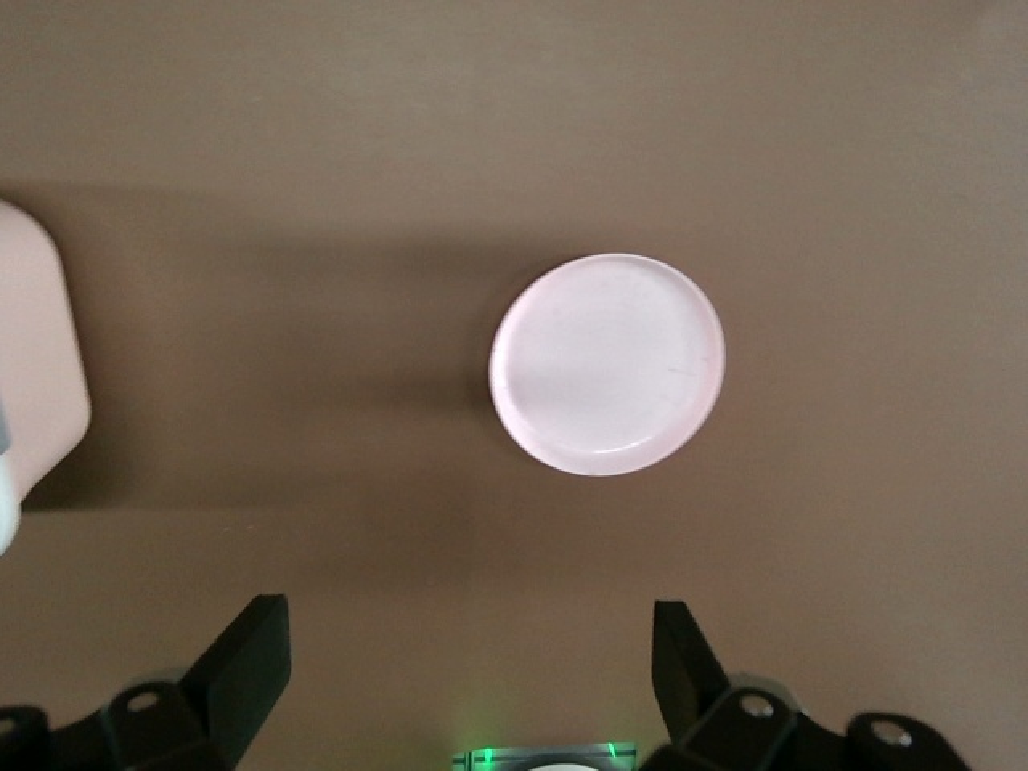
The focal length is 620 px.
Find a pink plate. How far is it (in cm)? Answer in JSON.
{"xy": [606, 363], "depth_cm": 50.9}
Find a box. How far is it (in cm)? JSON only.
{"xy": [42, 370], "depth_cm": 40.9}
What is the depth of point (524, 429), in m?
0.517
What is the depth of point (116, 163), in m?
0.429
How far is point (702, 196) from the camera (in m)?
0.470
